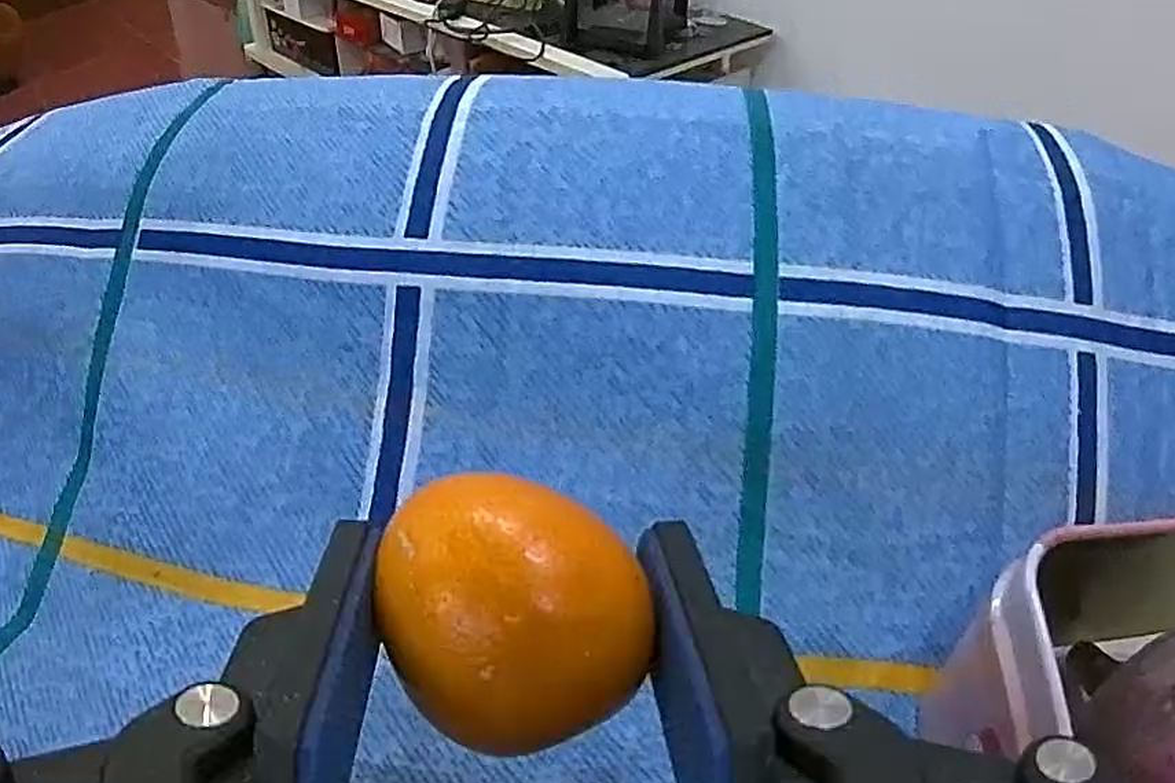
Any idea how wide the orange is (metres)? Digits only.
0.034
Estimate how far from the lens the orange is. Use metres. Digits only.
0.095
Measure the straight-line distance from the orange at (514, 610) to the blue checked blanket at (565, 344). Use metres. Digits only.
0.092
